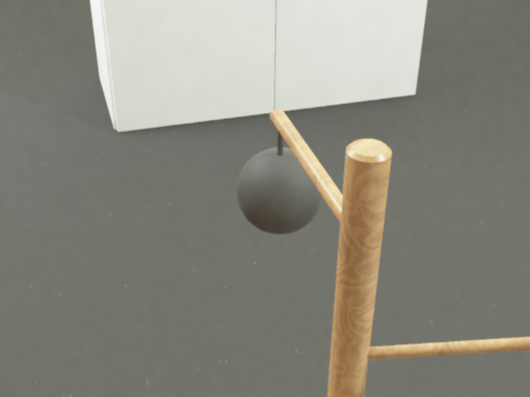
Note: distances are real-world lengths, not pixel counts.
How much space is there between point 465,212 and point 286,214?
0.562 meters

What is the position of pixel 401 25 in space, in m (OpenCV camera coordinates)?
(0.219, -0.279, 1.176)

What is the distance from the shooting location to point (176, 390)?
68.9 cm

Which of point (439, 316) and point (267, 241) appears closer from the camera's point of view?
point (439, 316)

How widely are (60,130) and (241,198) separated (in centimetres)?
75.5

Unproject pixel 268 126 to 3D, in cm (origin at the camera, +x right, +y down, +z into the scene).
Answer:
(0.6, -11.5, 115.5)

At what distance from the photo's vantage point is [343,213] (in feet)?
1.110

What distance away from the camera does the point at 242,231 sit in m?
0.911

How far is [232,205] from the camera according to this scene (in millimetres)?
960

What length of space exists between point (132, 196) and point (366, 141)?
687 mm

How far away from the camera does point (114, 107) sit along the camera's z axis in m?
1.117

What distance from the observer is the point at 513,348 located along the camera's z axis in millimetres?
361

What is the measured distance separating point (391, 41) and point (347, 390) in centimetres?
88.7

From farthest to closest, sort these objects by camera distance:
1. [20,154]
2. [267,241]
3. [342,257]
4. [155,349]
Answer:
1. [20,154]
2. [267,241]
3. [155,349]
4. [342,257]

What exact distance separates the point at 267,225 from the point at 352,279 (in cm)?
11.1

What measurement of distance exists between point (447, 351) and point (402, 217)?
577mm

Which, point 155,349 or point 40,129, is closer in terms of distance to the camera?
point 155,349

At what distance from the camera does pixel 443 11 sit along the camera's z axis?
1.644 meters

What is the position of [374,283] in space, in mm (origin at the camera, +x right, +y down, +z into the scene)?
(54, 41, 357)

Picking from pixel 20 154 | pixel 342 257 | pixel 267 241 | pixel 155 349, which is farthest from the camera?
pixel 20 154

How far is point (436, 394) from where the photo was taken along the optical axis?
0.687 meters

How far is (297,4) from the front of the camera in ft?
3.629

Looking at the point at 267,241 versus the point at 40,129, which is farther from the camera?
the point at 40,129
